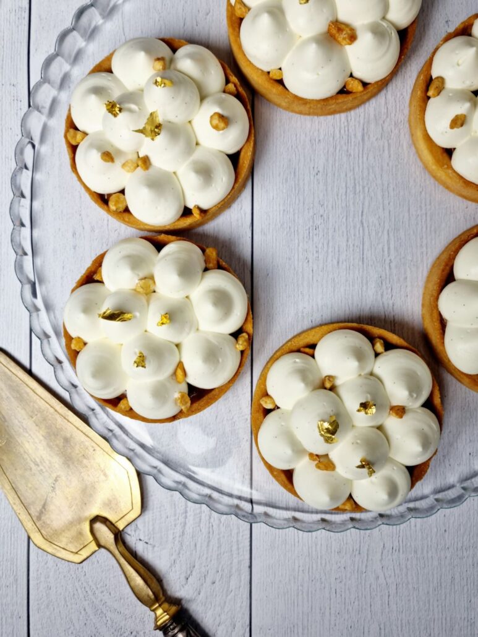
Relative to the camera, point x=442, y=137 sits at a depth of 365 millimetres.
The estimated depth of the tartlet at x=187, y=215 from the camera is 374 millimetres.
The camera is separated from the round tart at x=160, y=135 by 358 millimetres.
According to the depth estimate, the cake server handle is 395 millimetres from the camera.
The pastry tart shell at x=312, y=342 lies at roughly 375 millimetres from the camera.
